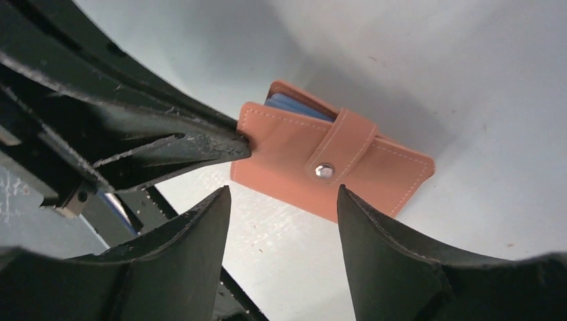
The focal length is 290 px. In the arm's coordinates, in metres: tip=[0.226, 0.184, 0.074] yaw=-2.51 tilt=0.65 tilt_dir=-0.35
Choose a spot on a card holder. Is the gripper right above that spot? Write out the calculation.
Card holder: pixel (321, 148)
Going straight down, the gripper lands at: (295, 180)
Gap right in the picture ≈ 0.016 m
Gap up in the picture ≈ 0.022 m
Picture right, in the arm's axes = (cos(yaw), sin(yaw)) = (cos(-2.51), sin(-2.51)) = (-0.807, -0.590)
Picture up, in the arm's axes = (-sin(yaw), cos(yaw)) = (0.590, -0.807)
Move = gap right × picture right + gap up × picture up = 0.016 × (-0.807, -0.590) + 0.022 × (0.590, -0.807) = (0.000, -0.027) m
New position = tip + move = (0.226, 0.184) + (0.000, -0.027) = (0.226, 0.157) m
Length of the move = √(0.000² + (-0.027)²) = 0.027 m
Lined up (within 0.02 m)? 0.027 ≥ 0.02, so no
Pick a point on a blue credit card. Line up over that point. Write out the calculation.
Blue credit card: pixel (280, 101)
Going straight down, the gripper lands at: (295, 180)
Gap right in the picture ≈ -0.011 m
Gap up in the picture ≈ 0.043 m
Picture right, in the arm's axes = (cos(yaw), sin(yaw)) = (cos(-2.51), sin(-2.51)) = (-0.807, -0.590)
Picture up, in the arm's axes = (-sin(yaw), cos(yaw)) = (0.590, -0.807)
Move = gap right × picture right + gap up × picture up = -0.011 × (-0.807, -0.590) + 0.043 × (0.590, -0.807) = (0.034, -0.028) m
New position = tip + move = (0.226, 0.184) + (0.034, -0.028) = (0.260, 0.156) m
Length of the move = √(0.034² + (-0.028)²) = 0.044 m
Lined up before the move (within 0.02 m)? 0.044 ≥ 0.02, so no
